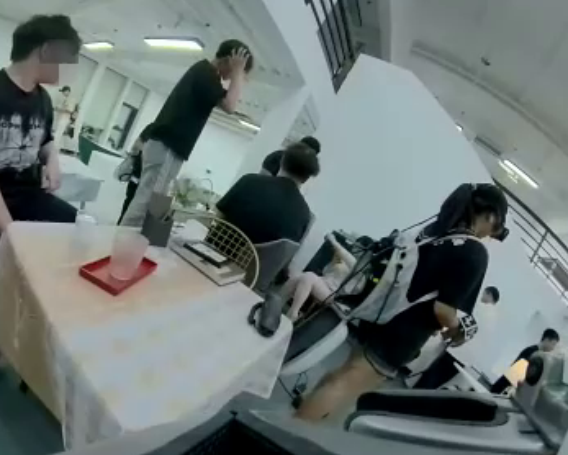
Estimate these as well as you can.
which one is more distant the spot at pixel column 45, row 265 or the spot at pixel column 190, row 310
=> My answer is the spot at pixel column 190, row 310.
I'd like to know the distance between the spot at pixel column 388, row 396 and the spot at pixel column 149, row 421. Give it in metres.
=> I'd say 0.280 m.
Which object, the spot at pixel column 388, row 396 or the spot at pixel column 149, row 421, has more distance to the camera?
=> The spot at pixel column 149, row 421 is more distant.
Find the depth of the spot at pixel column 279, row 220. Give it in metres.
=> 1.344 m from the camera.
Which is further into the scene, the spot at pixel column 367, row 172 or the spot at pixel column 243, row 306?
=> My answer is the spot at pixel column 367, row 172.
